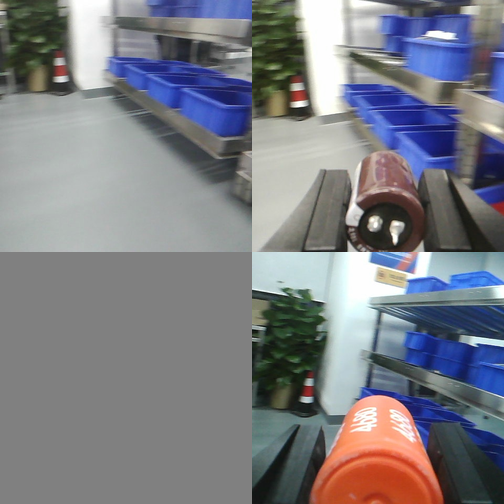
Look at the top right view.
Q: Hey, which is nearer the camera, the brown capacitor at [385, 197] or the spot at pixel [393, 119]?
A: The brown capacitor at [385, 197] is closer.
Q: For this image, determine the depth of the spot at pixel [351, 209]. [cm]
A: It's 8.8 centimetres away.
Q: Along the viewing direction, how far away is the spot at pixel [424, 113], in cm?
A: Estimated at 206.1 centimetres.
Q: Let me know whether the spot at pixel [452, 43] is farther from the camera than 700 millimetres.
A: Yep.
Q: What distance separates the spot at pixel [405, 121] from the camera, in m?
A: Maybe 1.989 metres.
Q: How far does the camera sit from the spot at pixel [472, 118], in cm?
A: I'd say 88.7 centimetres.
